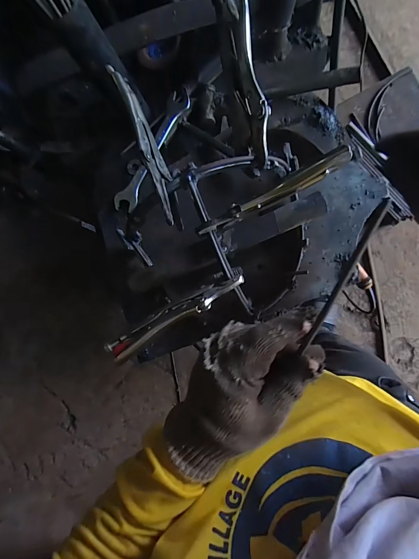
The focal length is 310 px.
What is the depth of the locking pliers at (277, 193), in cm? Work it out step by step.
Edges: (202, 234), (352, 151)
Real size parallel to the image plane: about 18.1 cm
Size in the image = sqrt((352 - 202)^2 + (234 - 151)^2) = 171 px
Depth = focal length * real size / size in the image = 310 * 18.1 / 171 = 32.8 cm
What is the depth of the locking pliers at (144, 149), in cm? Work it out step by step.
Edges: (109, 65), (173, 224)
Real size parallel to the image plane: about 20.5 cm
Size in the image = sqrt((173 - 109)^2 + (224 - 65)^2) = 171 px
Depth = focal length * real size / size in the image = 310 * 20.5 / 171 = 37.2 cm
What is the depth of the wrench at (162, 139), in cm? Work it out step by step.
Edges: (186, 88), (117, 210)
Real size parallel to the image plane: about 22.9 cm
Size in the image = sqrt((186 - 117)^2 + (210 - 88)^2) = 140 px
Depth = focal length * real size / size in the image = 310 * 22.9 / 140 = 50.7 cm
